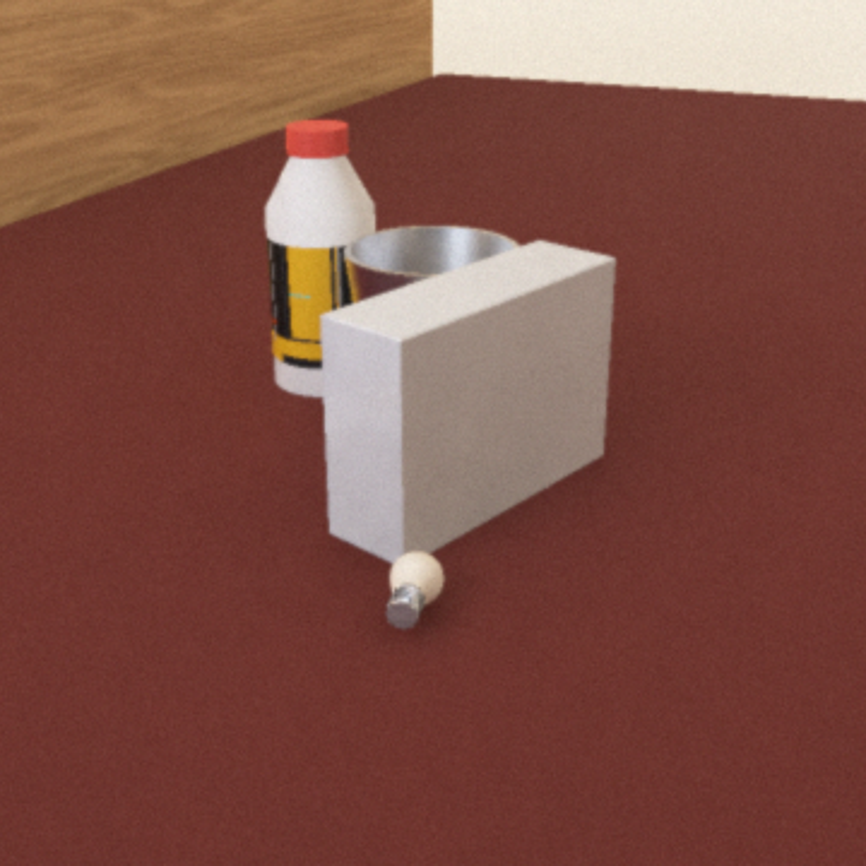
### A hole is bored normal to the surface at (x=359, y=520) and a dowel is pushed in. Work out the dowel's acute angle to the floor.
About 0°.

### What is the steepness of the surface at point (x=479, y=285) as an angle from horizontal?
About 0°.

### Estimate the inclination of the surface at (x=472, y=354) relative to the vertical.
About 0°.

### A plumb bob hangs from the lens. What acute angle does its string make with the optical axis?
About 65°.

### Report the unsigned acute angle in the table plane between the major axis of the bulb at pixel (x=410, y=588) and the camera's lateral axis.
About 78°.

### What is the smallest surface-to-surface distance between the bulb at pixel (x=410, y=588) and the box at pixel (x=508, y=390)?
About 13 millimeters.

